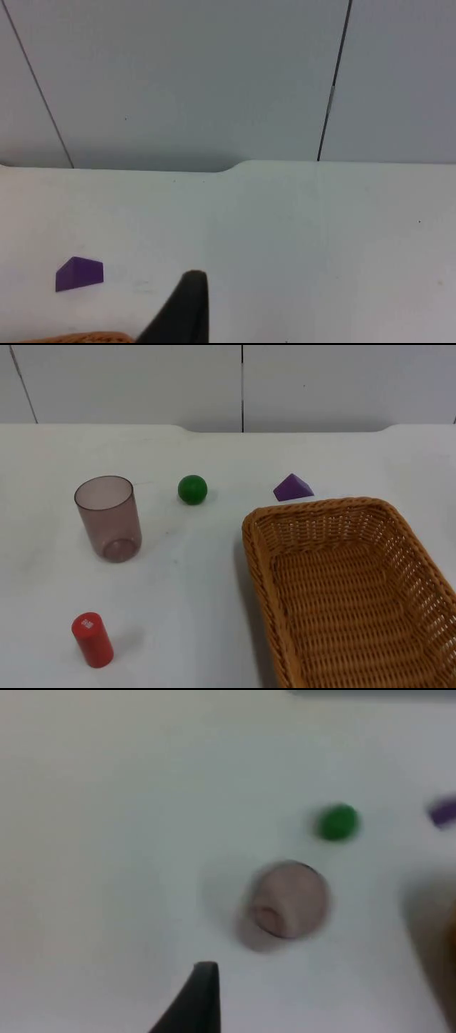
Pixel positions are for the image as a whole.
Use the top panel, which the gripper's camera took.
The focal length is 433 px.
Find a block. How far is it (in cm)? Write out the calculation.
Pixel: (79, 274)
Opposite edges: (55, 276), (102, 266)
Apparent span = √((102 - 55)² + (276 - 266)²) = 48 px
Actual span ≈ 6.0 cm
Distance from the camera = focal length × actual span / apparent span = 433 × 6.0 / 48 = 54.1 cm
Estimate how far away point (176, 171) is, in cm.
73.2
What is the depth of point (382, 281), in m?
0.549
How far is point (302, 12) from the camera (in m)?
0.497
